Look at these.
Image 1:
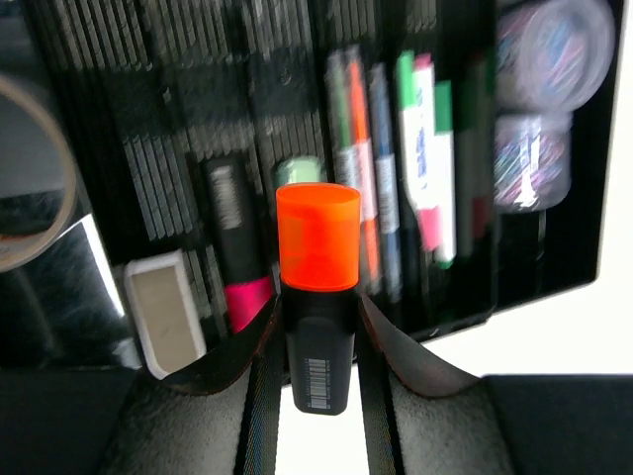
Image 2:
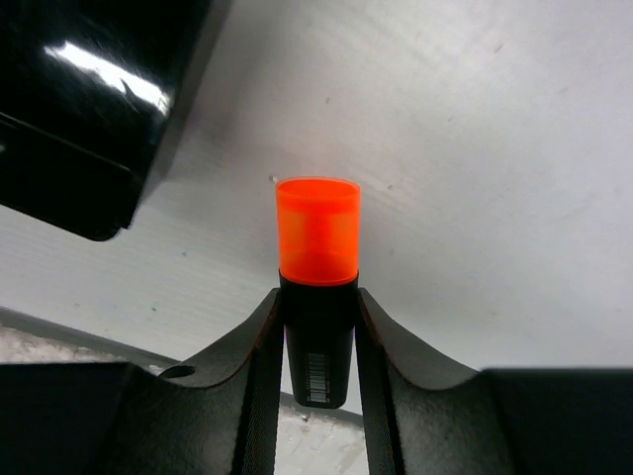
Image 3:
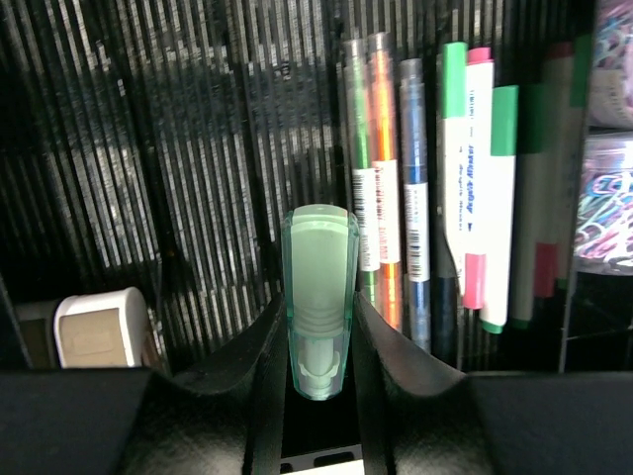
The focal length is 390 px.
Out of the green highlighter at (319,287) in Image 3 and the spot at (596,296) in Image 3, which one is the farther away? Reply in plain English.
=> Seen from the camera, of the green highlighter at (319,287) in Image 3 and the spot at (596,296) in Image 3 the further one is the spot at (596,296) in Image 3.
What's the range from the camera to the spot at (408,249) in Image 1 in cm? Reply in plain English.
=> The depth of the spot at (408,249) in Image 1 is 27 centimeters.
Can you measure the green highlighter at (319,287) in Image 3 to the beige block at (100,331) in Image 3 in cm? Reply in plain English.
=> The distance from the green highlighter at (319,287) in Image 3 to the beige block at (100,331) in Image 3 is 9 centimeters.
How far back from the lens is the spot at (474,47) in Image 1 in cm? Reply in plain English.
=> From where the picture was taken, the spot at (474,47) in Image 1 is about 22 centimeters away.
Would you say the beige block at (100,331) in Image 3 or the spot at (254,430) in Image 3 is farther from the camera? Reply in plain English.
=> Checking the beige block at (100,331) in Image 3 against the spot at (254,430) in Image 3, the farther from the camera turns out to be the beige block at (100,331) in Image 3.
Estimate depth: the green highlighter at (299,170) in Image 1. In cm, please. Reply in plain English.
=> The image puts the green highlighter at (299,170) in Image 1 at a depth of 22 centimeters.
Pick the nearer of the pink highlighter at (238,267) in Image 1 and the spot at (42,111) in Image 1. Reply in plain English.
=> When the pink highlighter at (238,267) in Image 1 and the spot at (42,111) in Image 1 are compared by distance to the camera, the closer is the spot at (42,111) in Image 1.
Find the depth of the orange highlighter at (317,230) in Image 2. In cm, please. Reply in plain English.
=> The orange highlighter at (317,230) in Image 2 has a depth from the camera of 12 centimeters.
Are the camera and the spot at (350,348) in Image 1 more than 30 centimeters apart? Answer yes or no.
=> No.
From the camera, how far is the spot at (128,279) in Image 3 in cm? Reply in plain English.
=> The distance from the camera to the spot at (128,279) in Image 3 is 18 centimeters.
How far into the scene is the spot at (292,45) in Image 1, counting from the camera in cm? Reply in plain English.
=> The camera depth at the spot at (292,45) in Image 1 is 21 centimeters.
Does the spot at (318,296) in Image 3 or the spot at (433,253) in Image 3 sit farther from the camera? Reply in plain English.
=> Of the spot at (318,296) in Image 3 and the spot at (433,253) in Image 3, the one farther from the camera is the spot at (433,253) in Image 3.
